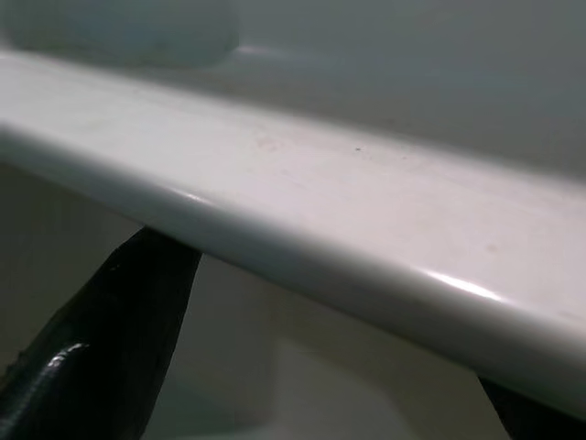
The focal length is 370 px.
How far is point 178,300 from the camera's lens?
0.260 feet

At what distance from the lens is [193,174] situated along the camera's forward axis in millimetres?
66

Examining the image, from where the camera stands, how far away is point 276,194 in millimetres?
64

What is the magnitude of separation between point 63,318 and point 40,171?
31mm

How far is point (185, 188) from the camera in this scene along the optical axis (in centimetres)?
6.2

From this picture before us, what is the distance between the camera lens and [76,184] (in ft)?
0.23

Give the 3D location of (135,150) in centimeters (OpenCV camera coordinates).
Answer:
(-2.9, -1.2, 6.9)

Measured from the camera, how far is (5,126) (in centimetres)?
7.5

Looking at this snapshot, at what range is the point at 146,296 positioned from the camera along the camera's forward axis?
0.07m

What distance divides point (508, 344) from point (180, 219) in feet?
0.18

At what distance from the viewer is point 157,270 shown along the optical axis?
0.07m

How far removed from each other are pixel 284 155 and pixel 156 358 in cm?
4.8

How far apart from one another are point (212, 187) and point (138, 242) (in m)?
0.02

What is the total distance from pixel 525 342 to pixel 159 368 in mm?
66

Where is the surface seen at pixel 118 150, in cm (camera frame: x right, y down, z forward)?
(-3.2, -1.2, 6.9)

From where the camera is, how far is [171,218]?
63mm

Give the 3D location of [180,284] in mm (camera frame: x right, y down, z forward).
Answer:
(-24, 15, 79)
